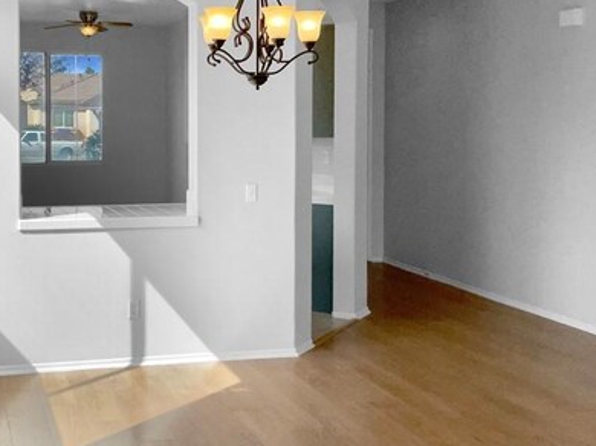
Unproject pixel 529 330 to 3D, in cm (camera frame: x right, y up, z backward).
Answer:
(154, -72, -694)

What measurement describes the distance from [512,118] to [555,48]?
732 mm

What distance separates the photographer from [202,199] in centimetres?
597

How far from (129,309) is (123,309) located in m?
0.03

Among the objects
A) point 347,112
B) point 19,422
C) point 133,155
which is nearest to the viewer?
point 19,422

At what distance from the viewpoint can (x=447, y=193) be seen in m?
8.71

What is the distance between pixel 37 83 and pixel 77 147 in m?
0.87

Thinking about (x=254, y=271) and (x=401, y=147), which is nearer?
(x=254, y=271)

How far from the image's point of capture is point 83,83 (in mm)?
12069

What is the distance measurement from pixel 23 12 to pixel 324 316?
5607 mm

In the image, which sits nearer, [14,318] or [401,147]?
[14,318]

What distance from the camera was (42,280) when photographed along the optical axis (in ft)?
18.8

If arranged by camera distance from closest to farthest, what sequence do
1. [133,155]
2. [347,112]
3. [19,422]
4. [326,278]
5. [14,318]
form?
[19,422] → [14,318] → [347,112] → [326,278] → [133,155]

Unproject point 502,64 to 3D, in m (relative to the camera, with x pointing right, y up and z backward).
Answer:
(1.54, 1.20, -7.86)

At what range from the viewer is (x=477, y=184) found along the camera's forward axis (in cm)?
826

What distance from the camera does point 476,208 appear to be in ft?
27.2

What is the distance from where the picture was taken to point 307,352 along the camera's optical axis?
6244 mm

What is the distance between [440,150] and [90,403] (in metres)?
4.58

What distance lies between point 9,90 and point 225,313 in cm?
176

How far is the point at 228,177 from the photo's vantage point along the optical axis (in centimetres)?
601

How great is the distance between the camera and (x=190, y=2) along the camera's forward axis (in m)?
5.91

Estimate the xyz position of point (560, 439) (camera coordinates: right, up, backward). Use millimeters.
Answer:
(1143, -943, -4549)

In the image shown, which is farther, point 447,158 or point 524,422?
point 447,158
